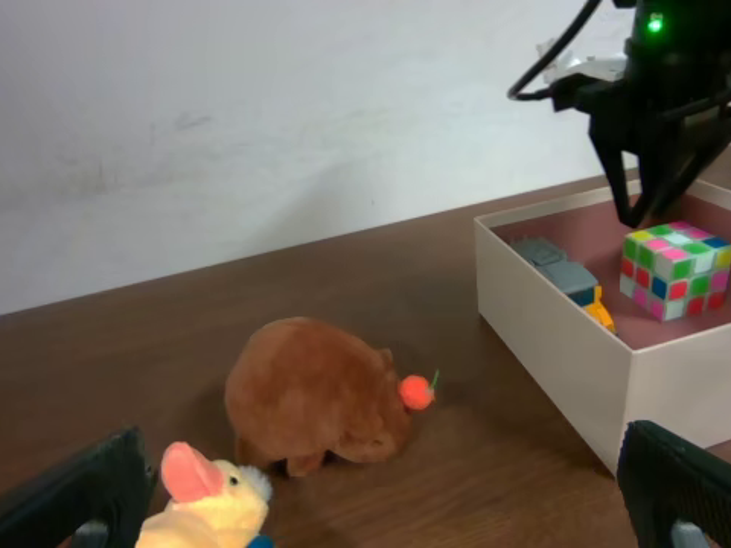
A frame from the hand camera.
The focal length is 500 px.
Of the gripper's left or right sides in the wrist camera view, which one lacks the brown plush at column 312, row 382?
Right.

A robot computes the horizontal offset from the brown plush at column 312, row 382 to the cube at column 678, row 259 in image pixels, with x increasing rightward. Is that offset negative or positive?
Positive.

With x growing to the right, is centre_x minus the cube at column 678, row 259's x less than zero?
Yes.

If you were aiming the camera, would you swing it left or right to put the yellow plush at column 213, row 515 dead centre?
Left.

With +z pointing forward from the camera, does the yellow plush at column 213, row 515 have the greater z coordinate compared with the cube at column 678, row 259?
No.

